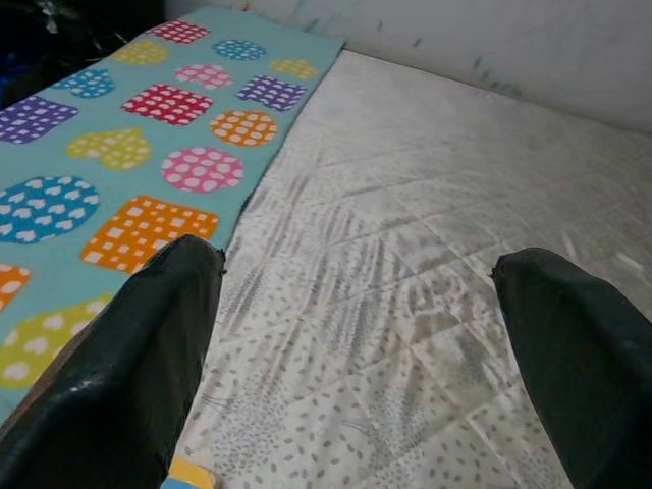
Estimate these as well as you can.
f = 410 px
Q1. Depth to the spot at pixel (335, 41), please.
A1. Roughly 1.221 metres from the viewpoint.

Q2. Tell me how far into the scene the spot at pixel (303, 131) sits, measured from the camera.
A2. Estimated at 0.828 metres.

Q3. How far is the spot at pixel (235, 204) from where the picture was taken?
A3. 0.631 metres.

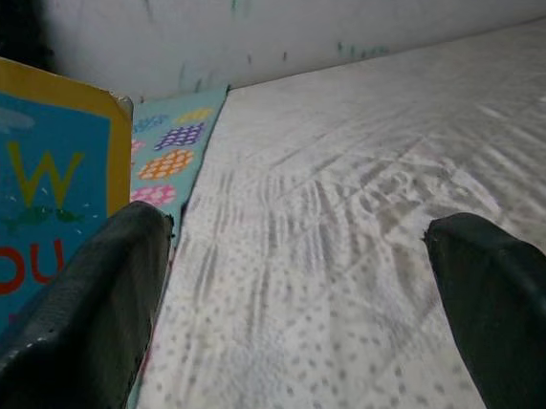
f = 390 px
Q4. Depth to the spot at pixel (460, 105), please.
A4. Roughly 0.753 metres from the viewpoint.

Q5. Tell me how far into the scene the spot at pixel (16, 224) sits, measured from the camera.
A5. Estimated at 0.167 metres.

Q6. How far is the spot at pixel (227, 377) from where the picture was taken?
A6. 0.335 metres.

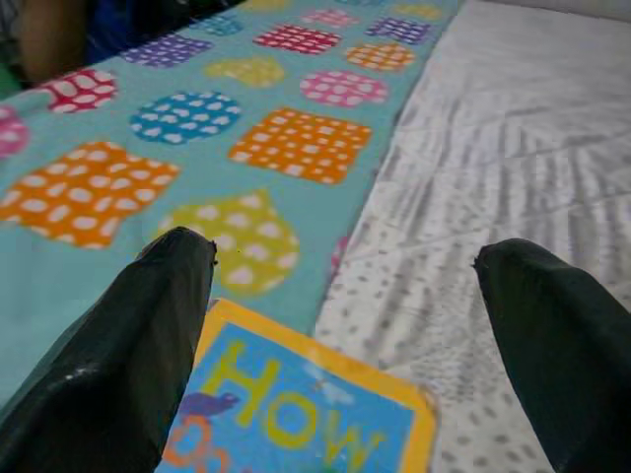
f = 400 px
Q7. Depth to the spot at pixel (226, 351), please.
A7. Roughly 0.256 metres from the viewpoint.

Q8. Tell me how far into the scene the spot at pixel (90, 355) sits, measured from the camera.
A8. Estimated at 0.056 metres.

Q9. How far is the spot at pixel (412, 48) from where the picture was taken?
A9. 0.739 metres.

